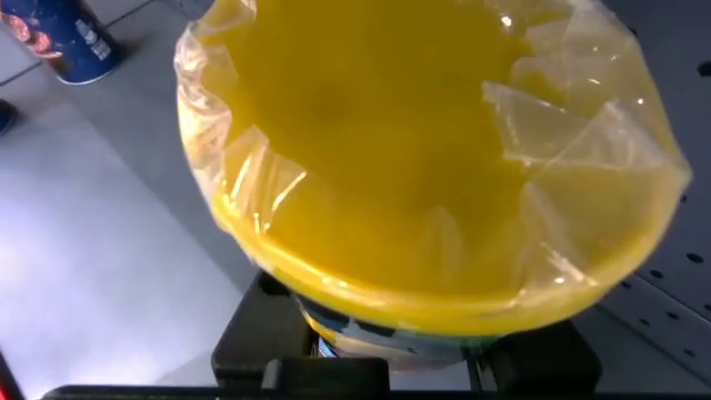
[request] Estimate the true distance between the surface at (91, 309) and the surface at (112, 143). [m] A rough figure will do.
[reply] Around 0.15 m
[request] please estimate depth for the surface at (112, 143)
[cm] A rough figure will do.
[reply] Around 33 cm
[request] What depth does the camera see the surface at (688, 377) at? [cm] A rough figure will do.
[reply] Around 21 cm
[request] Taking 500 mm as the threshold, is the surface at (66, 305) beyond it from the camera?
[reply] No
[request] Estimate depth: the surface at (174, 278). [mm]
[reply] Around 261 mm
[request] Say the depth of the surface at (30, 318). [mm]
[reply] Around 253 mm
